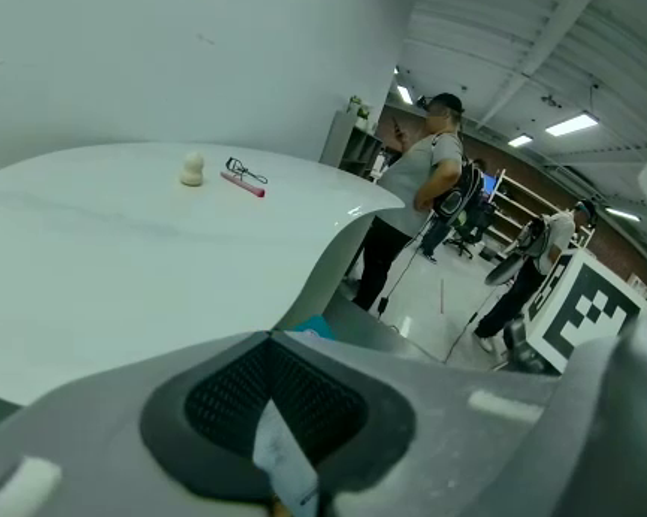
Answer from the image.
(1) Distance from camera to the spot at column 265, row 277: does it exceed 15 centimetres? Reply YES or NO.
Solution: YES
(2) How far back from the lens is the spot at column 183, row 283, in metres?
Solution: 0.18
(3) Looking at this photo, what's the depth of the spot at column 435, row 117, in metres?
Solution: 1.20
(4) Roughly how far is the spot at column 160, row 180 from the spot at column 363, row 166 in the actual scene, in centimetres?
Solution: 170
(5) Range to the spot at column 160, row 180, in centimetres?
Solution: 30
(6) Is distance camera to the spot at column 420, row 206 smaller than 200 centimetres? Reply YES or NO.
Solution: YES
